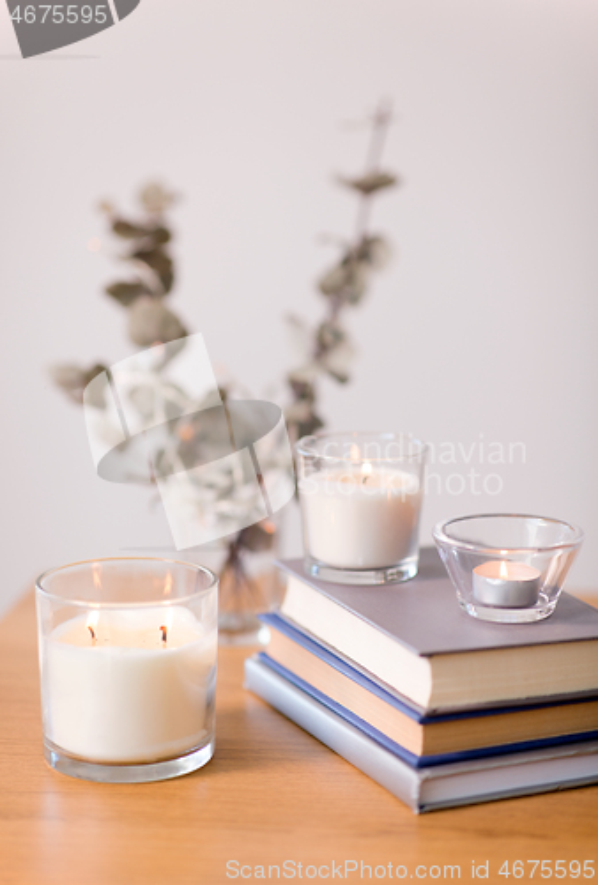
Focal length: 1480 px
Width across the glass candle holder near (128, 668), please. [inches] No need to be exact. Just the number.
4
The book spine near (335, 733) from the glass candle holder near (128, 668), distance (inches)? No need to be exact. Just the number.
5
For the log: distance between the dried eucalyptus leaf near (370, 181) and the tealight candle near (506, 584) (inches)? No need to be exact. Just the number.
14
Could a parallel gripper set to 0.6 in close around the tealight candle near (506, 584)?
No
